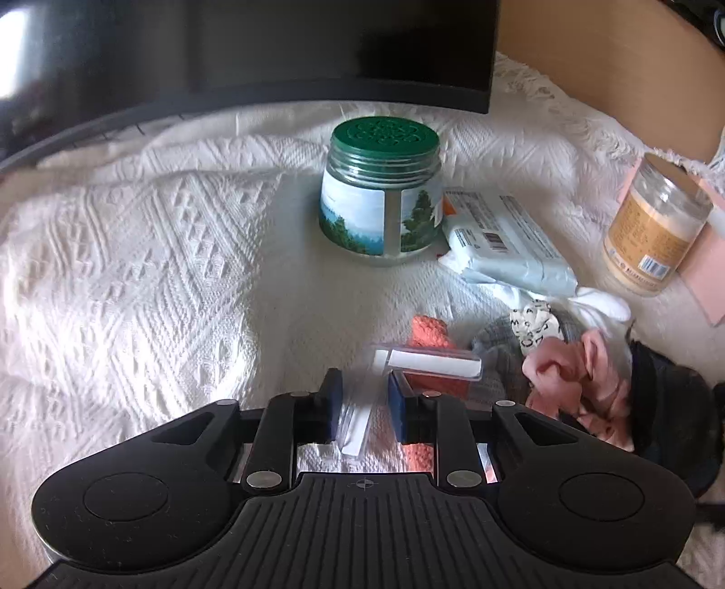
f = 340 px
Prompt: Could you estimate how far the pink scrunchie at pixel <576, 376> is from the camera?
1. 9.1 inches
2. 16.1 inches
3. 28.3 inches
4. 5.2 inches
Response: 4. 5.2 inches

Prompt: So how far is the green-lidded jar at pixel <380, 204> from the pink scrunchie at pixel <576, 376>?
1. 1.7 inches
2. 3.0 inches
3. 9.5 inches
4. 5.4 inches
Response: 4. 5.4 inches

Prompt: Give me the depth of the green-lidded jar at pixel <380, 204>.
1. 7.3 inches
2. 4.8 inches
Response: 1. 7.3 inches

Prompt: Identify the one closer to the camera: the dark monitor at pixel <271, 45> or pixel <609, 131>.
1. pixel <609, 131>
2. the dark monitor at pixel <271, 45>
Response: 2. the dark monitor at pixel <271, 45>

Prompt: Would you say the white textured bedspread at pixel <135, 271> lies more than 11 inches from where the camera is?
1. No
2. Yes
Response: 1. No

